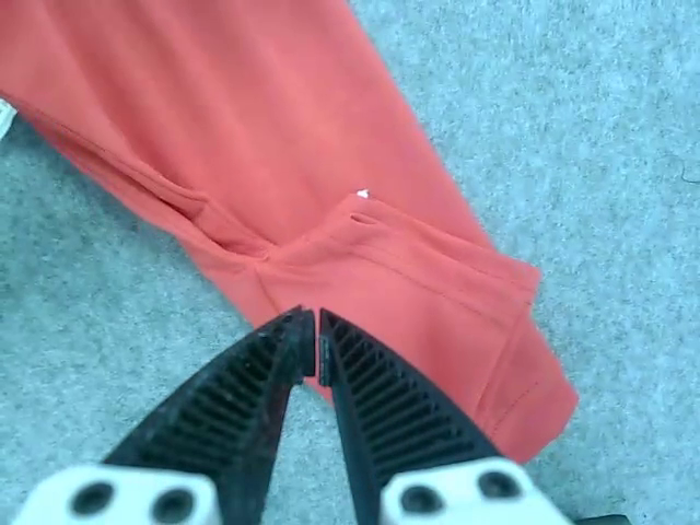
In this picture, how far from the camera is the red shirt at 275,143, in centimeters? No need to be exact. Approximately 21 cm.
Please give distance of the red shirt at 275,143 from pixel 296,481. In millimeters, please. About 166 mm apart.
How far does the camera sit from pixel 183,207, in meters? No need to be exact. Roughly 0.20 m.
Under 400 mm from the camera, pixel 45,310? Yes
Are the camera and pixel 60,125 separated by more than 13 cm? Yes
